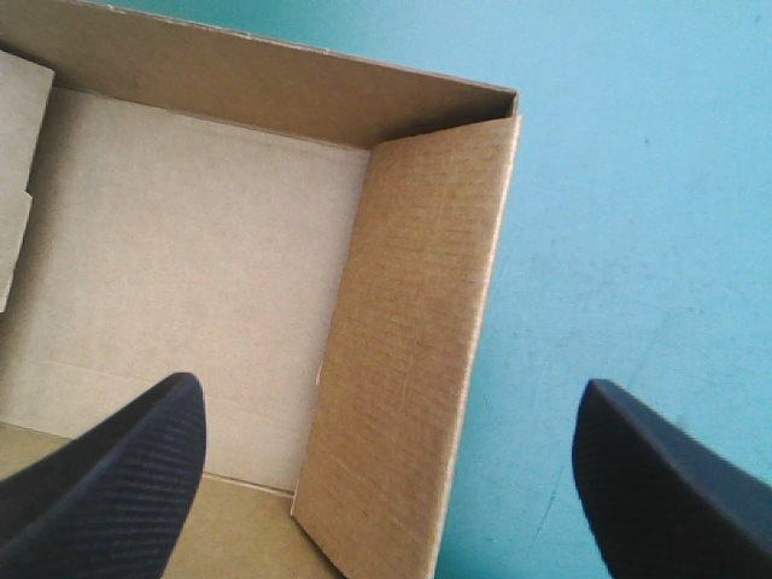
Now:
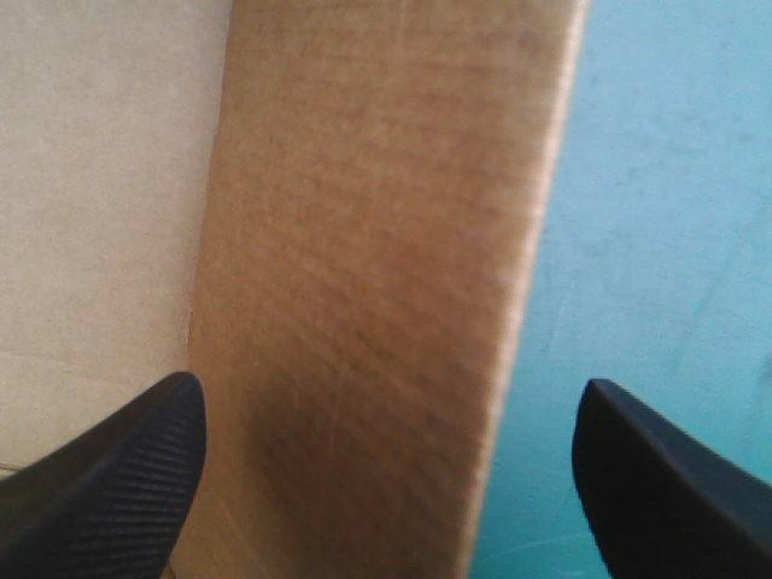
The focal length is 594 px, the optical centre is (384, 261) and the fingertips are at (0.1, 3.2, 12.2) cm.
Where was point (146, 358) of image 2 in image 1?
[282, 401]
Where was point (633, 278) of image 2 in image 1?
[585, 362]
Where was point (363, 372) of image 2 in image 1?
[419, 359]
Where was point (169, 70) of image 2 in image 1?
[315, 234]
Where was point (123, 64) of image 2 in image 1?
[291, 231]
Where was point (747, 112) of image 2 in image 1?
[649, 261]
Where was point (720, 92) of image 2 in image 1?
[632, 249]
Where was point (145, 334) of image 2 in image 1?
[284, 385]
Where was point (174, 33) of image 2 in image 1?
[320, 215]
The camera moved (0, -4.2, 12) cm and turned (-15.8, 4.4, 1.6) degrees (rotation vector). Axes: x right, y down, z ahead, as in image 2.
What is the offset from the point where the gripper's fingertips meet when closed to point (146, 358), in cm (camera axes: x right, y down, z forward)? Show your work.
Match in image 1: (282, 401)
Lens distortion: small
Without the rotation = (282, 401) rotated by (15.8, -4.4, -1.6) degrees = (239, 239)
Disparity in y = 239 − 358 = -119 px
Pixels from centre = 239 − 261 = -22 px
Depth = (focal length × move down − pixels from centre × move ahead) ÷ disparity = (594 × (-4.2) − (-22) × 12) ÷ (-119) = (-2494.8 − (-264)) ÷ (-119) = -2230.8 ÷ (-119) = 18.7 cm
Right of the camera = (x − centre x) × depth ÷ focal length = (146 − 384) × 18.7 ÷ 594 = -7.5 cm
Down from the camera = (y − centre y) × depth ÷ focal length = (358 − 261) × 18.7 ÷ 594 = 3.1 cm
From the fingertips = (right, down, depth) − fingertips = (-7.5, 3.1, 18.7) − (0.1, 3.2, 12.2) = (-7.6, -0.1, 6.5) cm
Between the fingers? no
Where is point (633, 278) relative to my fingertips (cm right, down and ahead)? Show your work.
Match in image 1: (585, 362)
Lens distortion: small
Without the rotation = (585, 362) rotated by (15.8, -4.4, -1.6) degrees = (534, 192)
Disparity in x = 534 − 633 = -99 px
Pixels from centre = 534 − 384 = 150 px
Depth = (focal length × move right − pixels from centre × move ahead) ÷ disparity = (594 × 0 − 150 × 12) ÷ (-99) = (0 − 1800) ÷ (-99) = -1800 ÷ (-99) = 18.2 cm
Right of the camera = (x − centre x) × depth ÷ focal length = (633 − 384) × 18.2 ÷ 594 = 7.6 cm
Down from the camera = (y − centre y) × depth ÷ focal length = (278 − 261) × 18.2 ÷ 594 = 0.5 cm
From the fingertips = (right, down, depth) − fingertips = (7.6, 0.5, 18.2) − (0.1, 3.2, 12.2) = (7.5, -2.7, 6.0) cm
Between the fingers? no
